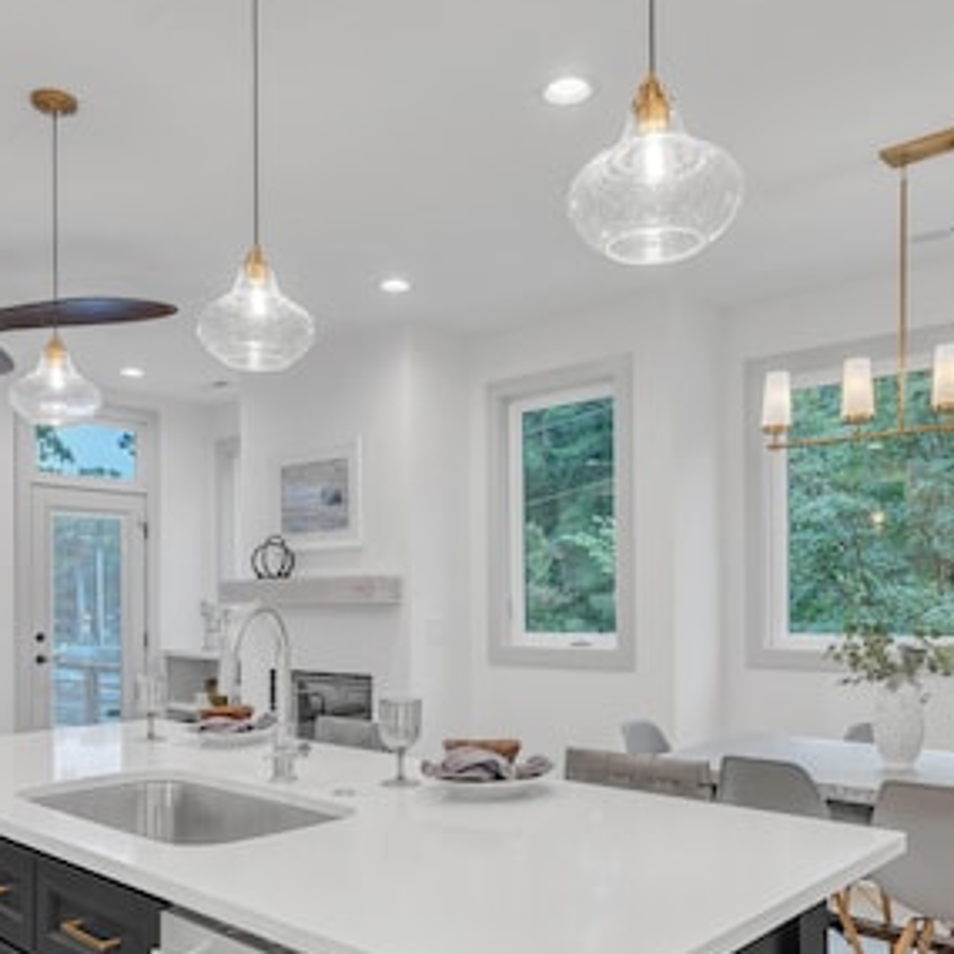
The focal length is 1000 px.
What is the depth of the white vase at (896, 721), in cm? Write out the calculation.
Endpoints: (901, 682), (897, 772)
Physical size: about 28.4 cm
Size in pixels = sqrt((901 - 897)^2 + (772 - 682)^2) = 90 px
Distance = focal length * physical size / size in pixels = 1000 * 28.4 / 90 = 315.6 cm
